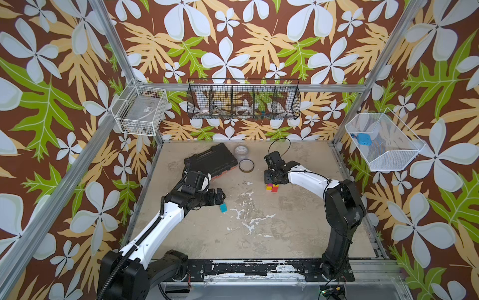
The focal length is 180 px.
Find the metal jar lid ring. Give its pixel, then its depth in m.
(245, 164), 1.105 m
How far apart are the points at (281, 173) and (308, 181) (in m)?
0.120
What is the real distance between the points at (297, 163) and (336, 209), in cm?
23.8
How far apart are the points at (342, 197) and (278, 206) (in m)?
0.415
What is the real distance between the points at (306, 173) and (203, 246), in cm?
55.6
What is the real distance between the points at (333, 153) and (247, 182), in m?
0.611
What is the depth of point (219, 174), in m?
1.022
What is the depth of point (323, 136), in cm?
124.4
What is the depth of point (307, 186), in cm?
60.5
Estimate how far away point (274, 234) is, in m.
0.855
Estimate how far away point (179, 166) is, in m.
1.099
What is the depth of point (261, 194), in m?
0.990
